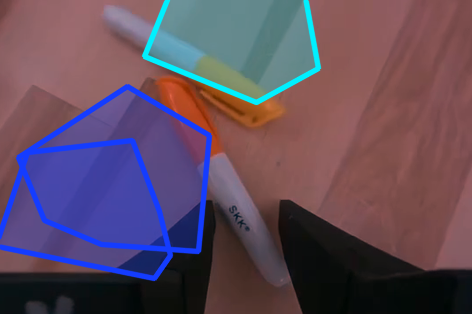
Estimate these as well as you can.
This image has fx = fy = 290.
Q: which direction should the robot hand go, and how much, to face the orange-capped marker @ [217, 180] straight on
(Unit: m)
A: Left by 0.011 metres, up by 0.017 metres.
